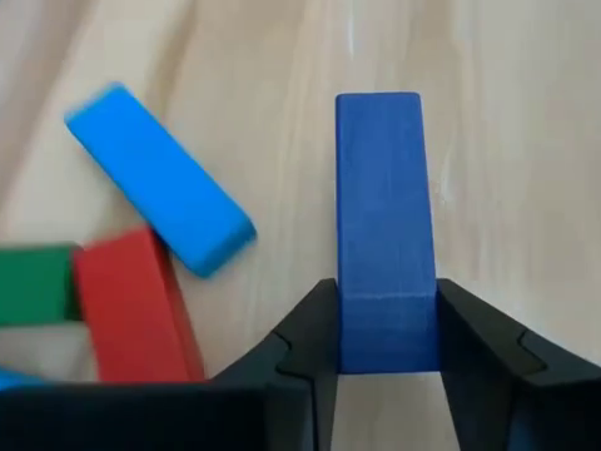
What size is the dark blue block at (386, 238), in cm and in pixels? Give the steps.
Real size ≈ 7.4 cm
Edges: (384, 93), (389, 371)
Size in pixels = sqrt((389 - 384)^2 + (371 - 93)^2) = 278 px
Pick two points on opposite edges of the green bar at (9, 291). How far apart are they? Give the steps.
Real size ≈ 2.4 cm
Edges: (8, 248), (11, 325)
Size in pixels = sqrt((11 - 8)^2 + (325 - 248)^2) = 77 px
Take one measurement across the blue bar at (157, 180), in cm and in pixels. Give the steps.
Real size ≈ 2.4 cm
Edges: (132, 202), (188, 154)
Size in pixels = sqrt((188 - 132)^2 + (202 - 154)^2) = 74 px
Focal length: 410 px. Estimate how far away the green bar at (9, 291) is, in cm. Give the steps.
Distance from the camera = focal length * real size / size in pixels = 410 * 2.4 / 77 = 12.8 cm
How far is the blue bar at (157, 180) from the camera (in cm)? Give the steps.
Distance from the camera = focal length * real size / size in pixels = 410 * 2.4 / 74 = 13.3 cm
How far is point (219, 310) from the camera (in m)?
0.132
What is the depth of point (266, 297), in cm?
13.4
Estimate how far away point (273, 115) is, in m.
0.159
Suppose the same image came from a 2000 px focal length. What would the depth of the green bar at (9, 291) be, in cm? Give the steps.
Distance from the camera = focal length * real size / size in pixels = 2000 * 2.4 / 77 = 62.3 cm
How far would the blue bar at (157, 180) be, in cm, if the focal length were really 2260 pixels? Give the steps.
Distance from the camera = focal length * real size / size in pixels = 2260 * 2.4 / 74 = 73.3 cm
